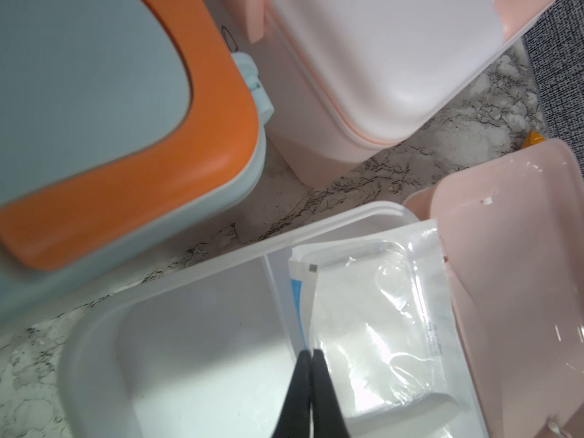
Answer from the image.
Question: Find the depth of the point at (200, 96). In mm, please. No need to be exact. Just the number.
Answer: 76

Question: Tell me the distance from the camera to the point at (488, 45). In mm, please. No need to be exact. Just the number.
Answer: 100

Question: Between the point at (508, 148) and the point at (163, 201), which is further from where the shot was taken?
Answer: point at (508, 148)

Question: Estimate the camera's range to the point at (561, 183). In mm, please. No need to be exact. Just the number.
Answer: 167

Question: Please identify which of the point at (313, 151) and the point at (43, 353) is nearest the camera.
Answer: point at (313, 151)

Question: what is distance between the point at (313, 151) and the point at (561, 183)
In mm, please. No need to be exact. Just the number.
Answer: 183

